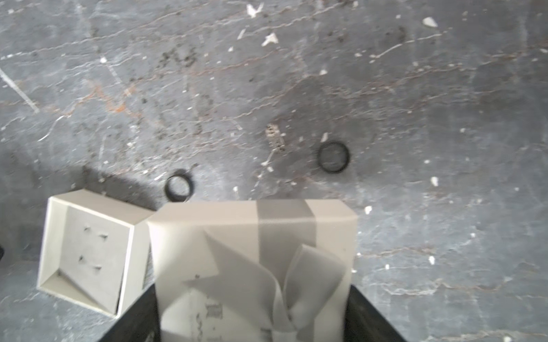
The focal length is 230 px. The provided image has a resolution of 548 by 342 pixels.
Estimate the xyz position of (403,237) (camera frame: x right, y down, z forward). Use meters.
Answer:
(0.098, 0.047, 0.186)

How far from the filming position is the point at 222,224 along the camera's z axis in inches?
2.93

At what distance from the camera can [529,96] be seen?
172mm

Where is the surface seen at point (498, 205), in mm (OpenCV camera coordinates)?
(161, 23, 181)

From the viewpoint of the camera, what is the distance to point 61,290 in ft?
0.568

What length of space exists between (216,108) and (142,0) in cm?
10.0

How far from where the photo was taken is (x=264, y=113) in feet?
0.587

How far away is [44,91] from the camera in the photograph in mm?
183

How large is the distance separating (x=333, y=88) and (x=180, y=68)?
120 mm

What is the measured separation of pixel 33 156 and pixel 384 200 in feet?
0.987

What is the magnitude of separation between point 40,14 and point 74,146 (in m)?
0.106

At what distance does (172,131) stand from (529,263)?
28.4 cm

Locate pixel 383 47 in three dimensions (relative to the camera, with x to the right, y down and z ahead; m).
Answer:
(0.078, -0.083, 0.171)

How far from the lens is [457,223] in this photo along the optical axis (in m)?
0.184

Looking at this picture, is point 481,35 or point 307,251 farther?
point 481,35

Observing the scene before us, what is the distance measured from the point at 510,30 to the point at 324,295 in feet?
0.692

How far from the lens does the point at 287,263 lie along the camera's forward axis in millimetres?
79

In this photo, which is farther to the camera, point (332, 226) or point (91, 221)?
point (91, 221)

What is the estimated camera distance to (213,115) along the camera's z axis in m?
0.180

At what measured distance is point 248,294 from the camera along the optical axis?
0.257 feet

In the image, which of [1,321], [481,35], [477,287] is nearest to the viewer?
[481,35]

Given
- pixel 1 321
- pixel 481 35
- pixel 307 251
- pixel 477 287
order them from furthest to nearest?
pixel 1 321 → pixel 477 287 → pixel 481 35 → pixel 307 251

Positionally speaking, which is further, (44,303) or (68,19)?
(44,303)
